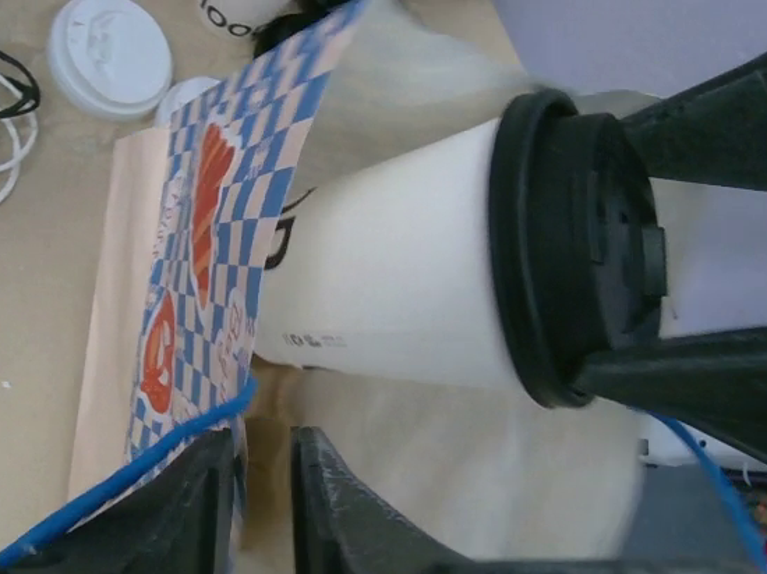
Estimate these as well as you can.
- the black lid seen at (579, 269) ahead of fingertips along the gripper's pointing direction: 0.9 in
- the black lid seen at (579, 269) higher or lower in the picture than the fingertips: higher
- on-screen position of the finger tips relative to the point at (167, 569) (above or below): above
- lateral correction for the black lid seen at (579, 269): right
